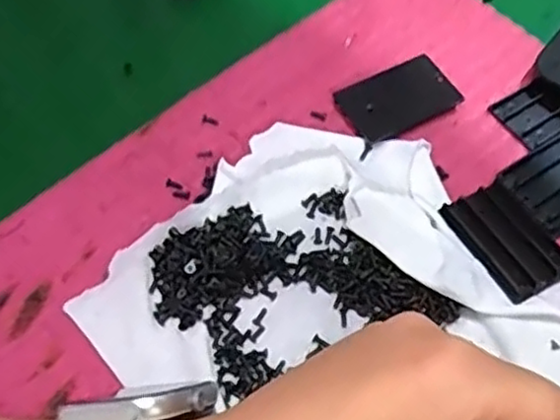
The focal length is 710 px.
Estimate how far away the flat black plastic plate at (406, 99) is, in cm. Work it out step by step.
Edges: (348, 123), (447, 78)
Real size ≈ 5.4 cm
Apparent size = √((447 - 348)² + (123 - 78)²) = 109 px
Distance from the camera = focal length · real size / apparent size = 710 · 5.4 / 109 = 35.2 cm
